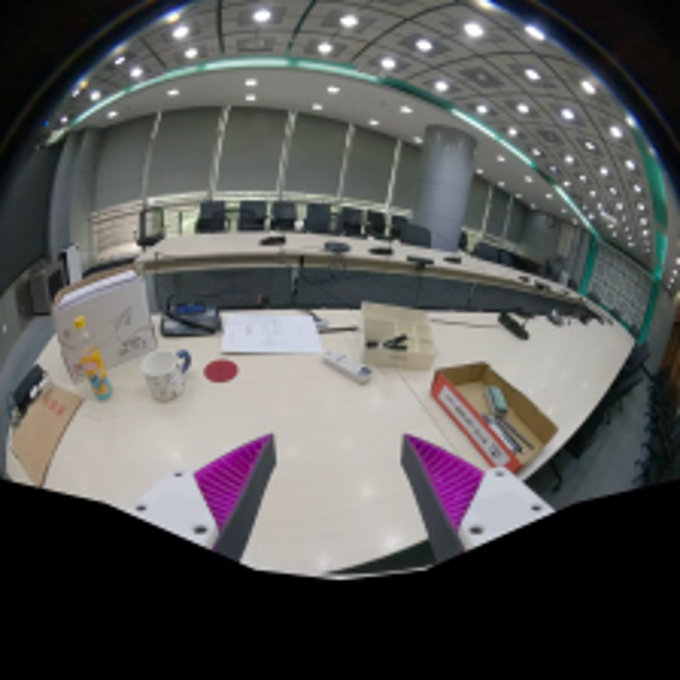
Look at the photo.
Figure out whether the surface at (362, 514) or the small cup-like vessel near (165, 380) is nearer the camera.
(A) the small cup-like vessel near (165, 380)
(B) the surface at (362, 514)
(B) the surface at (362, 514)
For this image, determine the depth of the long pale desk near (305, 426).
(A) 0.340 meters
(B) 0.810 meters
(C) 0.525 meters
(C) 0.525 meters
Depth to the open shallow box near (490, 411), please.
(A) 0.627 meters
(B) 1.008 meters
(A) 0.627 meters
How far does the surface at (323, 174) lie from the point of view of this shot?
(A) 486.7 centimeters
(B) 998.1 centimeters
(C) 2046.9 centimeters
(A) 486.7 centimeters
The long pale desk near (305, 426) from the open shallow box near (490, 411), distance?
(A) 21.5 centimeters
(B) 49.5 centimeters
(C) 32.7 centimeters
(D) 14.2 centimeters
(B) 49.5 centimeters
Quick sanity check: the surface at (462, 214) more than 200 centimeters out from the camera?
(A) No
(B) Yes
(B) Yes
